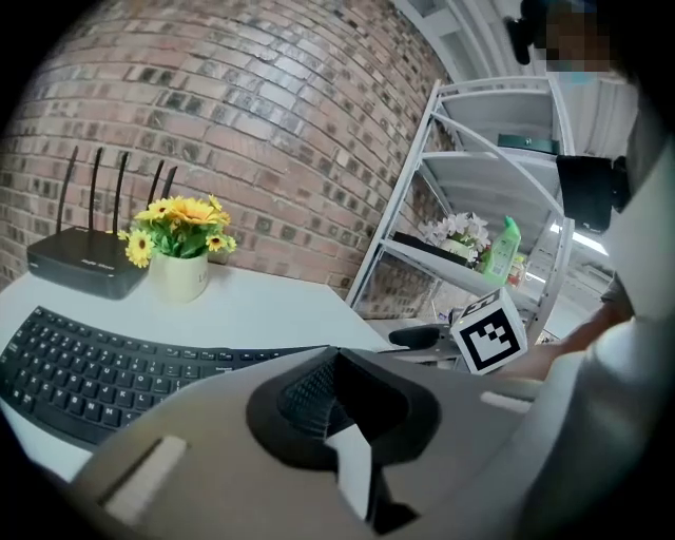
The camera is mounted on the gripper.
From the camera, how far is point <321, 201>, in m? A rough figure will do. 0.49
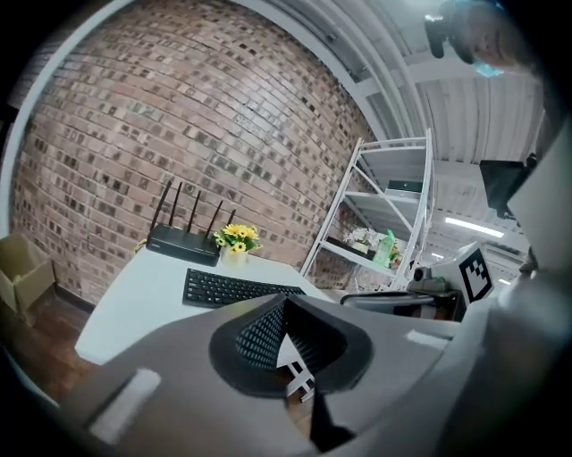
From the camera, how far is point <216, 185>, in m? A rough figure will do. 0.59
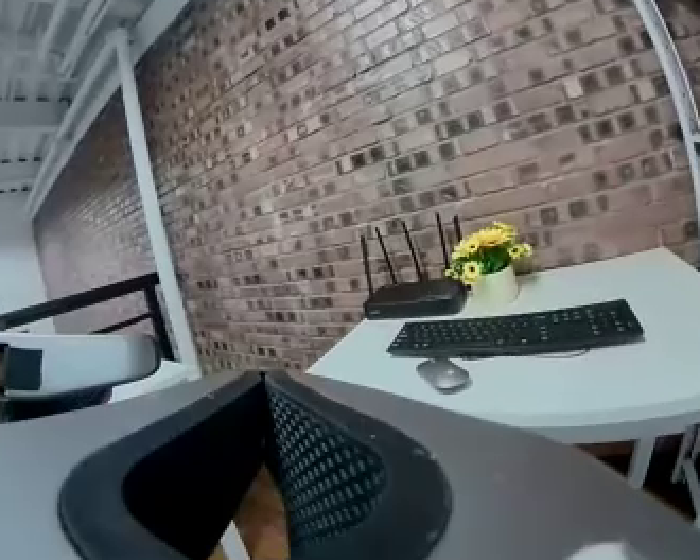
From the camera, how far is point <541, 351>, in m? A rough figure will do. 0.52
